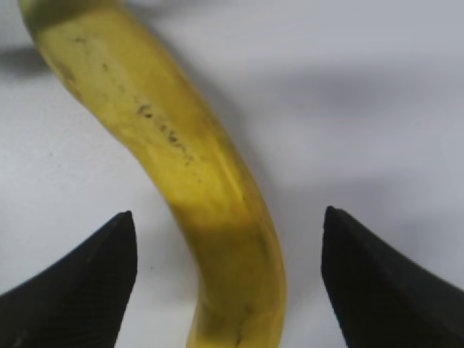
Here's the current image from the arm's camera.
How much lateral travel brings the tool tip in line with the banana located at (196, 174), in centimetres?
1.1 centimetres to the left
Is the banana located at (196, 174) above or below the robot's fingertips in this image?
above
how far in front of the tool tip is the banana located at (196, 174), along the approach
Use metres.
approx. 0.011 metres
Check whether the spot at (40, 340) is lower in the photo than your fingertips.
yes
